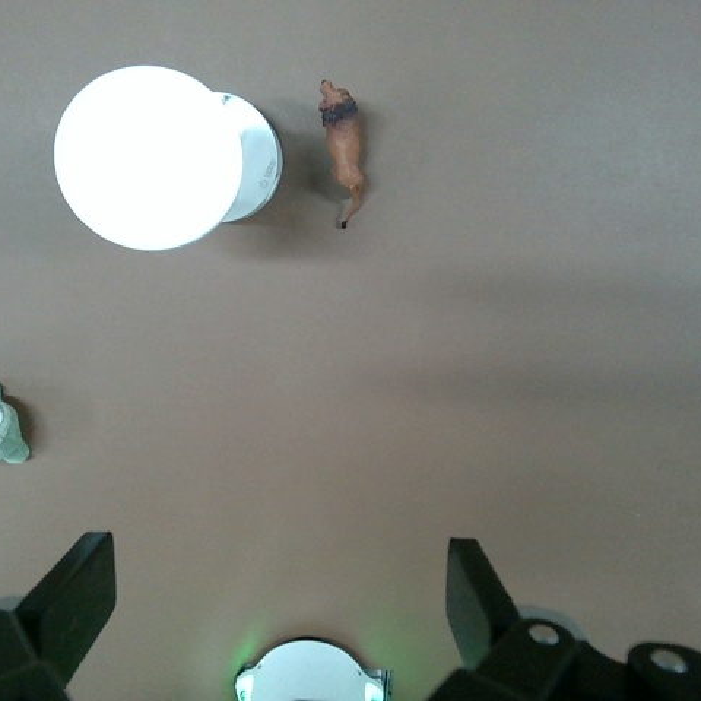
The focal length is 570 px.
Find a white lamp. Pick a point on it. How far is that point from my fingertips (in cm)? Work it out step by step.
Where the fingertips would meet: pixel (281, 570), depth ~ 16.4 cm
White lamp: pixel (161, 159), depth ~ 35.2 cm
Forward = object depth - fingertip depth = 35.2 - 16.4 = 18.8 cm
Right of the fingertips ~ -8.7 cm
Down from the fingertips ~ -18.5 cm
Total distance = sqrt(forward**2 + right**2 + down**2) = sqrt(18.8**2 + (-8.7)**2 + (-18.5)**2) = 27.8 cm
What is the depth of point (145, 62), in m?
0.54
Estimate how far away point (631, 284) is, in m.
0.57
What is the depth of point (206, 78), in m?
0.55
